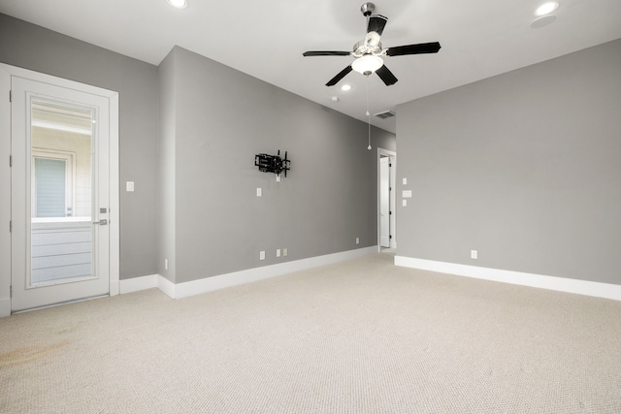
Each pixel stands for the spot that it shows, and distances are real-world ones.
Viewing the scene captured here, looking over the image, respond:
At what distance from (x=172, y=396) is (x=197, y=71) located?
11.3 feet

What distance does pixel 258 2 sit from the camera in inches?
99.8

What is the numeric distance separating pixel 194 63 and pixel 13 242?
279 cm

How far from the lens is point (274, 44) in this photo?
125 inches

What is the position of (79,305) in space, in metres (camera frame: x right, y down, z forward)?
(-2.60, 1.11, 2.95)

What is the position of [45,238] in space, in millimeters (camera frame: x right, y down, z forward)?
(-2954, 346, 2928)

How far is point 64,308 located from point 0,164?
5.30 feet

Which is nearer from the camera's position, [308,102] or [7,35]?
[7,35]

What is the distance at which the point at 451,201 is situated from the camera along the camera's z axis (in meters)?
4.39

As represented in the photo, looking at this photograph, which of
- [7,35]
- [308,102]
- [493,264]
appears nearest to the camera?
[7,35]

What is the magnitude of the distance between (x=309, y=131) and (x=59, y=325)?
4.14 meters

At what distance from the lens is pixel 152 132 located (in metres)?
3.60

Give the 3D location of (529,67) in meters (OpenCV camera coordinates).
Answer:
(3.06, -1.95, 3.68)

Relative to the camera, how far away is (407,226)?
16.0ft

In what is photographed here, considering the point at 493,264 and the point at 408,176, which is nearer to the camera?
the point at 493,264

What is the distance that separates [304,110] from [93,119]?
3032 mm

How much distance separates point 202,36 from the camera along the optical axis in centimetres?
302

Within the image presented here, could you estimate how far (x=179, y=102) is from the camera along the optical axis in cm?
324

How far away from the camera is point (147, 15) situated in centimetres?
269

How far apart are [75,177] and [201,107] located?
1.69 metres

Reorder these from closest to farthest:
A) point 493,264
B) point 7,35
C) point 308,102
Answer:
point 7,35 < point 493,264 < point 308,102

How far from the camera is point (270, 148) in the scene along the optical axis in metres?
4.20

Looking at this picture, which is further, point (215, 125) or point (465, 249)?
point (465, 249)
